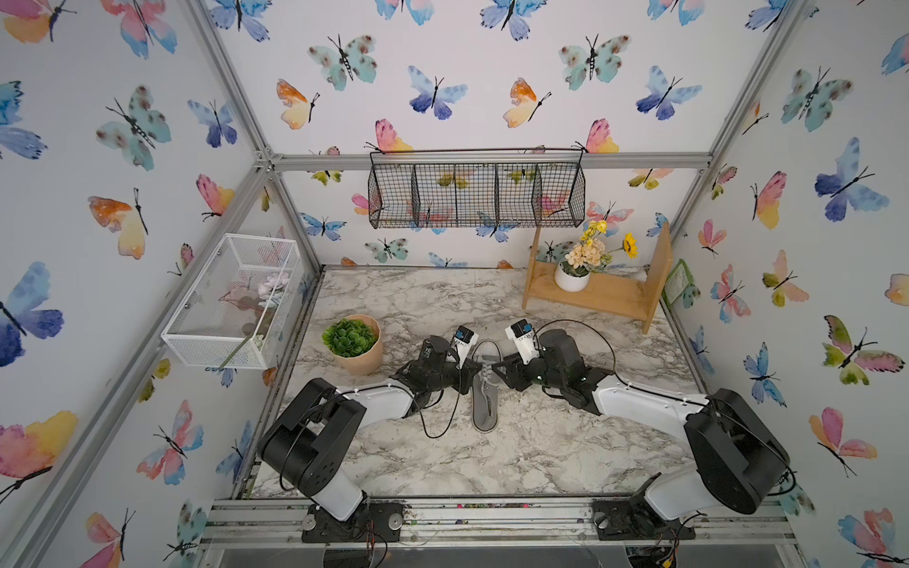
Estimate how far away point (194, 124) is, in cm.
75.0
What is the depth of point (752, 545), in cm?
73.5
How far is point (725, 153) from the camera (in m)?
0.922
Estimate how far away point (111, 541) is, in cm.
55.5
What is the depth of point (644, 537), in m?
0.721
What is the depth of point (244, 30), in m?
0.748
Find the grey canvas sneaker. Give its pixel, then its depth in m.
(485, 395), 0.892 m
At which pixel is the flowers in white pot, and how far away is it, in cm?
(590, 255), 92.4 cm
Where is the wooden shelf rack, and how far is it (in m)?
(637, 294), 1.065 m
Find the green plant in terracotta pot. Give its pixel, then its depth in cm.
(356, 340), 90.5 cm
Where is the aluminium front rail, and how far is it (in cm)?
(225, 524), 76.3 cm
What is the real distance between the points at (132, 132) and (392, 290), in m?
0.699
